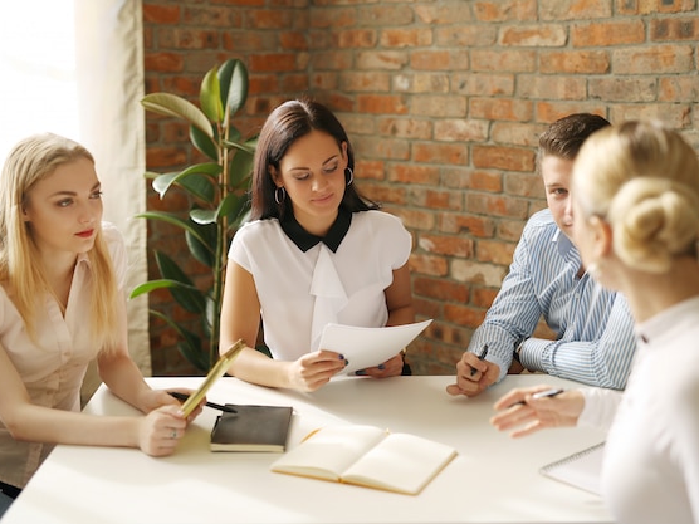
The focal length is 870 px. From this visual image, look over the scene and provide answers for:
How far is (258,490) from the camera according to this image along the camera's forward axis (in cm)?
147

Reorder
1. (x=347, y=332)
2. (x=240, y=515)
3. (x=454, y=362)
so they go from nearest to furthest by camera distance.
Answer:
(x=240, y=515), (x=347, y=332), (x=454, y=362)

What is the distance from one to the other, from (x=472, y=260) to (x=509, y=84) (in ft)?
2.17

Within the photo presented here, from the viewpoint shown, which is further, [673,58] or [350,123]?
[350,123]

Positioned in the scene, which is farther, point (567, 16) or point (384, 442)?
point (567, 16)

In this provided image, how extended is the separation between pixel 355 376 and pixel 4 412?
77cm

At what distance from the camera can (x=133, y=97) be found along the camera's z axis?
3.11m

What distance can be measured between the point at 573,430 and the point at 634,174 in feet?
2.16

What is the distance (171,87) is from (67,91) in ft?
1.36

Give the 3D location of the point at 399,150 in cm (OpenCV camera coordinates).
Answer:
(20, -44, 343)

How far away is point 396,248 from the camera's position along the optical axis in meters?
2.38

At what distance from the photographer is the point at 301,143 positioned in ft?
7.20

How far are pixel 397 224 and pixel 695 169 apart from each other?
1219mm

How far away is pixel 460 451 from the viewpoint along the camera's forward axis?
1.61 metres

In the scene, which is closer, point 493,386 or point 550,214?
point 493,386

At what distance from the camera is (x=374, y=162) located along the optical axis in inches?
139

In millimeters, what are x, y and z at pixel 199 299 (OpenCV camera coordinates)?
(-543, 136, 3141)

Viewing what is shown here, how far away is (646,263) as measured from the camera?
3.89ft

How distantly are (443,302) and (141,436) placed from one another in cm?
192

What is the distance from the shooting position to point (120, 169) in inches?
123

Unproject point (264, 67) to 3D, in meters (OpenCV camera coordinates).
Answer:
(-0.35, -0.80, 3.57)

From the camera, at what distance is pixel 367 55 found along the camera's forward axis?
349cm

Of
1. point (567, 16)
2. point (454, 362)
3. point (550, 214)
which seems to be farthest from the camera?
point (454, 362)
